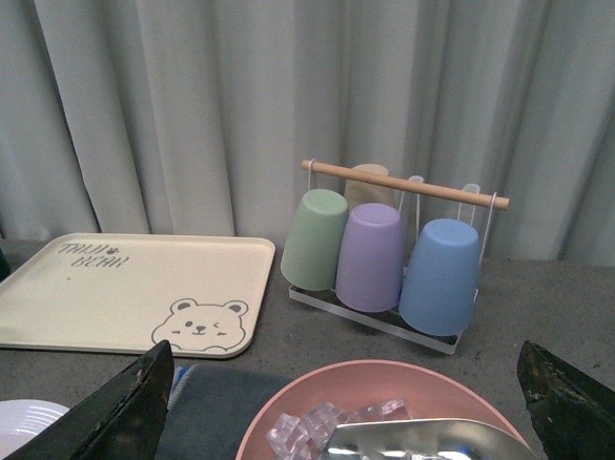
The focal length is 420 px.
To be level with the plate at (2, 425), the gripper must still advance 17.8 centimeters.
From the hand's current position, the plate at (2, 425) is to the left.
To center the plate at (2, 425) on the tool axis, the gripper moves 28.8 centimeters to the left and 25.8 centimeters down.
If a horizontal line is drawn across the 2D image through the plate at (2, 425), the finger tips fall above it.
